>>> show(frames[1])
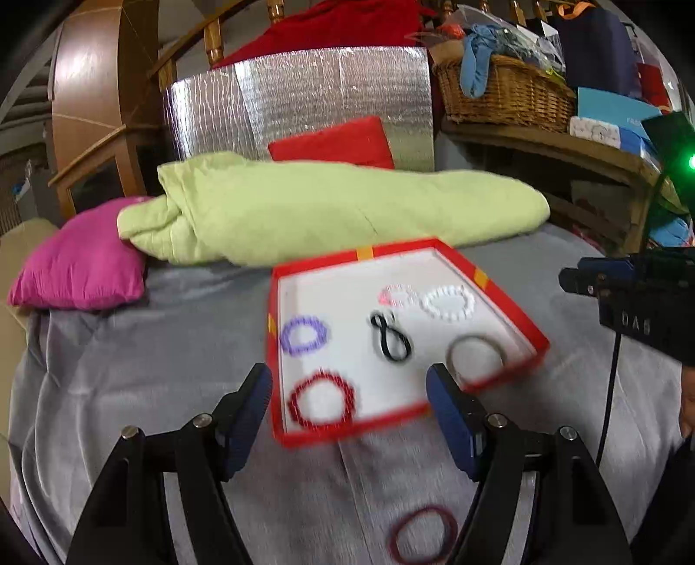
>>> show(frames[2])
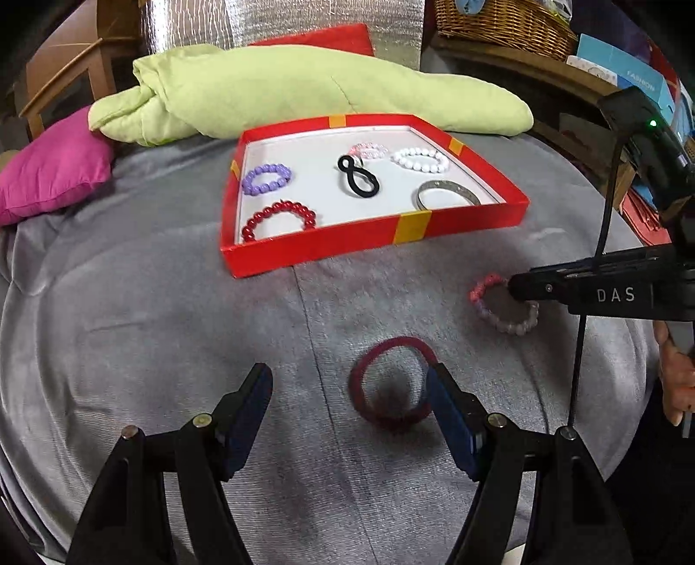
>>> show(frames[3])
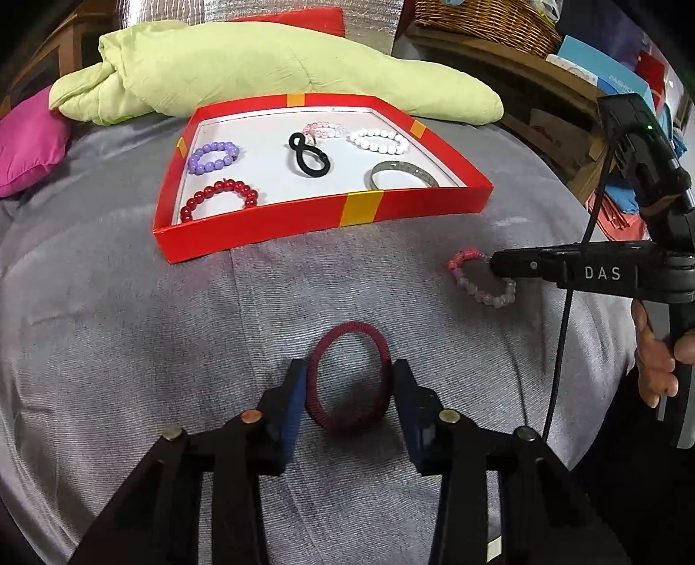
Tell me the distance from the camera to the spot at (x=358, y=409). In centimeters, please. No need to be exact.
It's roughly 12 cm from the lens.

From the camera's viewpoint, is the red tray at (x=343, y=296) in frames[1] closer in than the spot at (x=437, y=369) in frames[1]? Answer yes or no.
No

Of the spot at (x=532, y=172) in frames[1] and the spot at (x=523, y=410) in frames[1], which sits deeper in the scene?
That's the spot at (x=532, y=172) in frames[1].

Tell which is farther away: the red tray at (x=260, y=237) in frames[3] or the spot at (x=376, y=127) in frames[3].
The spot at (x=376, y=127) in frames[3] sits farther back.

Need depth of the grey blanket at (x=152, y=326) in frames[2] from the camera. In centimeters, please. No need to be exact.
16 cm or so.

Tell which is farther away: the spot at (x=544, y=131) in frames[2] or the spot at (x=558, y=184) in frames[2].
The spot at (x=544, y=131) in frames[2] is the farther one.

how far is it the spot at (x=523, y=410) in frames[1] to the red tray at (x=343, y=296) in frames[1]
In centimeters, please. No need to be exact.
Straight line: 25 cm.

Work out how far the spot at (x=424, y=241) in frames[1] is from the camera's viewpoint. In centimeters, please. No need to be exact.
Close to 41 cm.

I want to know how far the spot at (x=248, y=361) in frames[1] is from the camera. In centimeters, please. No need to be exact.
Looks like 28 cm.

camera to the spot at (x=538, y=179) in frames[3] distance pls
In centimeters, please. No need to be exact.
34 cm, roughly.

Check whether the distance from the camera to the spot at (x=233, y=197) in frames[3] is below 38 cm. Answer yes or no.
Yes

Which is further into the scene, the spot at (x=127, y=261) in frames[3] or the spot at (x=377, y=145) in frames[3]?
The farther one is the spot at (x=377, y=145) in frames[3].

